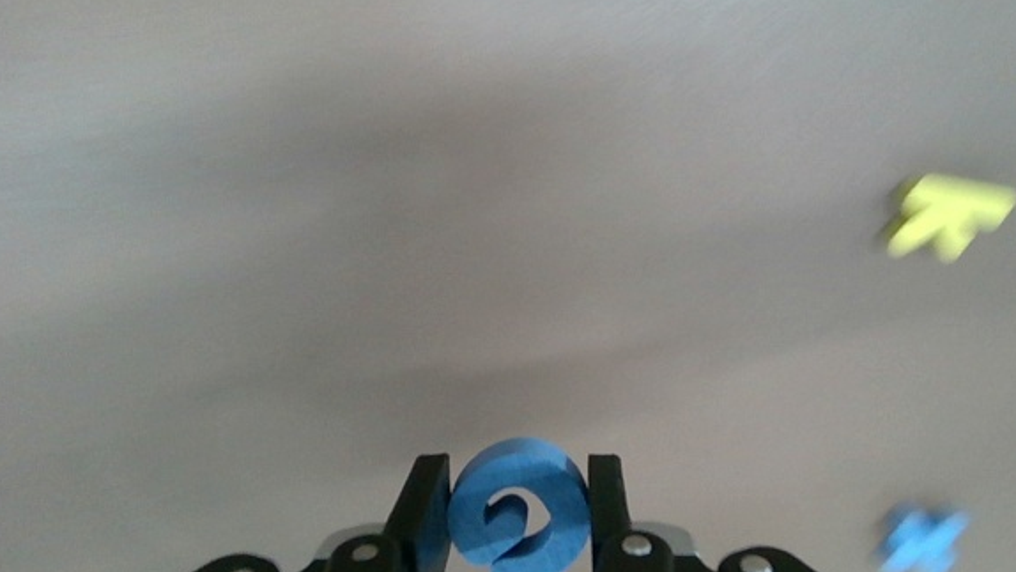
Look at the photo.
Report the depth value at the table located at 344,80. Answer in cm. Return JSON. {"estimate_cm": 20.6}
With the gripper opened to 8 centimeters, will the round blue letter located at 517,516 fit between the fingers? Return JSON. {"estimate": true}
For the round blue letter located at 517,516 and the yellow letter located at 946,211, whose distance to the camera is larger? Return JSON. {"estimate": "yellow letter"}
